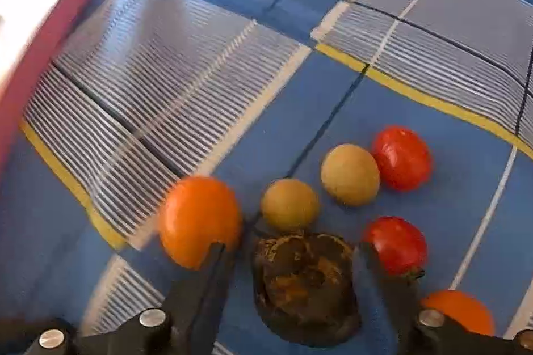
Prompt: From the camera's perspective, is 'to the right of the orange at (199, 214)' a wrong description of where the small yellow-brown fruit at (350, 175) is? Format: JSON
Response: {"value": "no"}

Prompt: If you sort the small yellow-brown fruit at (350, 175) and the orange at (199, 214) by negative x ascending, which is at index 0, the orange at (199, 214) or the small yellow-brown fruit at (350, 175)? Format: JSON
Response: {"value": "the small yellow-brown fruit"}

